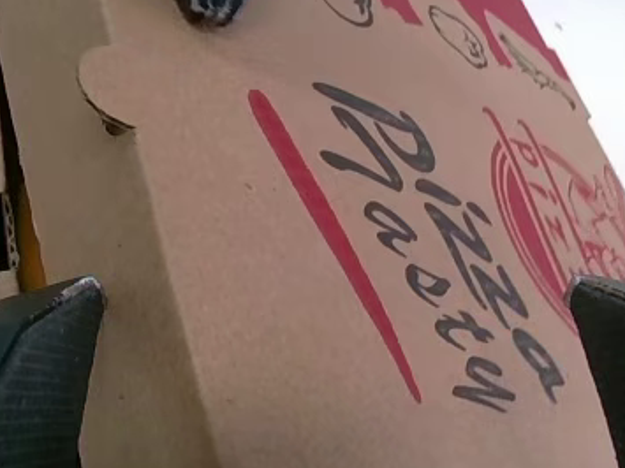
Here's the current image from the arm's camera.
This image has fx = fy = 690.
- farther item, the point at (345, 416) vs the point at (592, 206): The point at (592, 206).
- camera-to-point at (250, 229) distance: 107 mm.
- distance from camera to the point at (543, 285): 158 mm.
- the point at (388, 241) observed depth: 128 mm.
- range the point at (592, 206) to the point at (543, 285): 56 mm.
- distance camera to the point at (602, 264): 185 mm.
